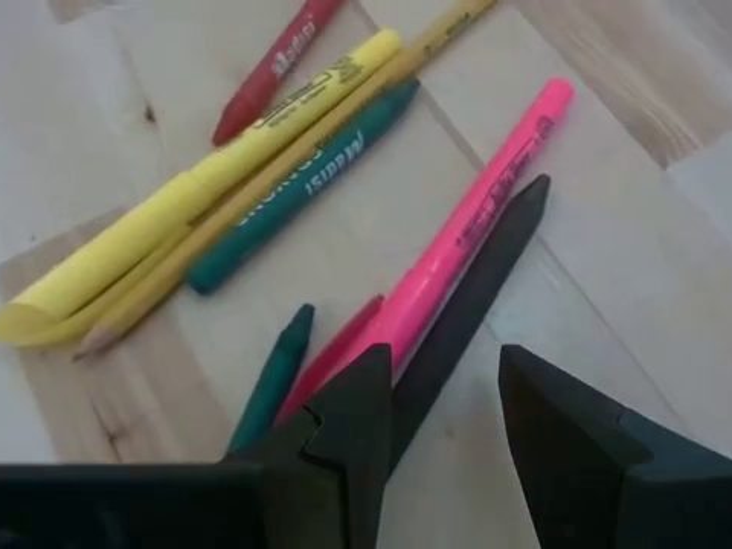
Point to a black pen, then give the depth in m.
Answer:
(482, 282), 0.124 m

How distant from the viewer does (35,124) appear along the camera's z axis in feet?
0.516

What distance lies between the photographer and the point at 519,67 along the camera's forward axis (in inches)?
6.05

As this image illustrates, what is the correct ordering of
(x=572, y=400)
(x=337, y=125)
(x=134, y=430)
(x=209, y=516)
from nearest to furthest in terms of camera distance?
(x=209, y=516), (x=572, y=400), (x=134, y=430), (x=337, y=125)

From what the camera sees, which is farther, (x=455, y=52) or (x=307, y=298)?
(x=455, y=52)

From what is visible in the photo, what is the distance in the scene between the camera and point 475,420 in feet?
0.386

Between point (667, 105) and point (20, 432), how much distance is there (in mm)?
199

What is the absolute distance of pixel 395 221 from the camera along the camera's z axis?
0.138 metres

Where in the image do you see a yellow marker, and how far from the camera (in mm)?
[171,214], 134 mm

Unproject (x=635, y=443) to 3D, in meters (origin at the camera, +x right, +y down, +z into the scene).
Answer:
(0.035, 0.022, 0.061)

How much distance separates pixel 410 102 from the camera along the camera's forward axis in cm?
15.2

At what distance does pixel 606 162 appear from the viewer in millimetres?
140

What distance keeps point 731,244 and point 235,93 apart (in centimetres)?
14.8

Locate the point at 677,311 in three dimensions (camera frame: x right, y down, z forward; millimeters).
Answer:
(82, 10, 123)

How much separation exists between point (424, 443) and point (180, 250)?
8.0cm

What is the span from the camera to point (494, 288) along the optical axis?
0.125 metres

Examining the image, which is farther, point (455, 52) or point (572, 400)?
point (455, 52)

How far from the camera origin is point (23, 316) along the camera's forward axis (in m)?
0.127

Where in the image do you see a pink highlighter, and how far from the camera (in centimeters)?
(497, 182), 13.2 centimeters

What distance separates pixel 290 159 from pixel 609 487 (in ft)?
0.371
